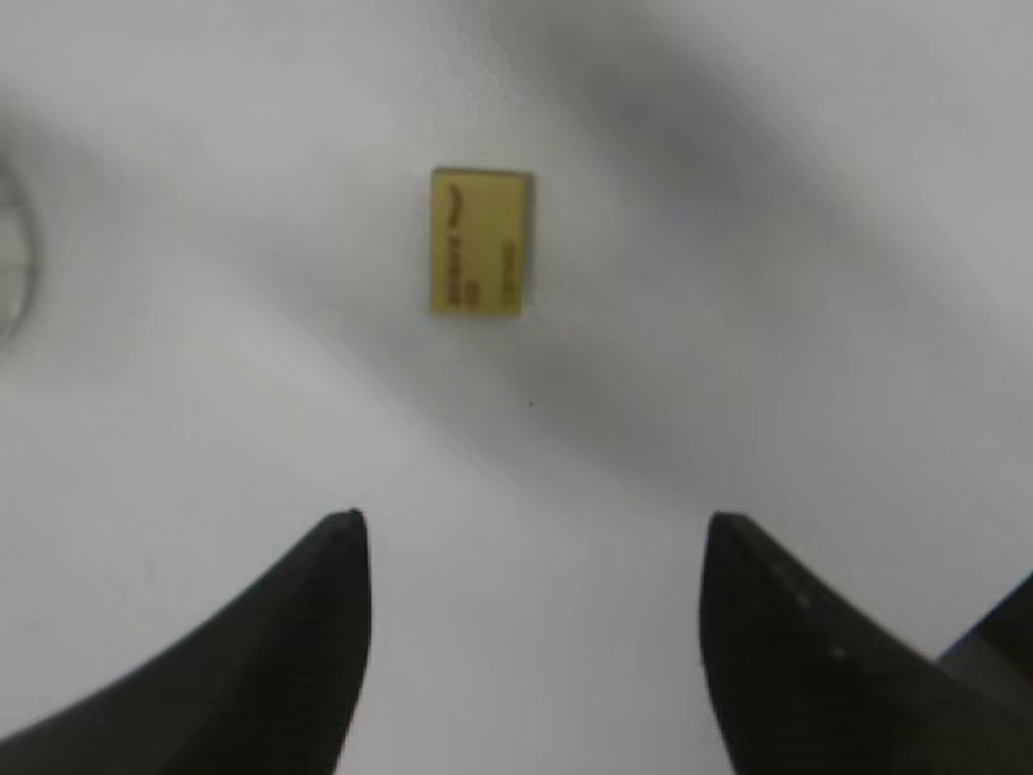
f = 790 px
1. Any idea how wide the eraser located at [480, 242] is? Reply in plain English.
Best guess: 0.022 metres.
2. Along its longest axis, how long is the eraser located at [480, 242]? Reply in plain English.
Somewhere around 0.032 metres.
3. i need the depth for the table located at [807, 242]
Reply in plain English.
The table located at [807, 242] sits about 0.188 metres away.
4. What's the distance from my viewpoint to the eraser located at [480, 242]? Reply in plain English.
Looks like 0.176 metres.
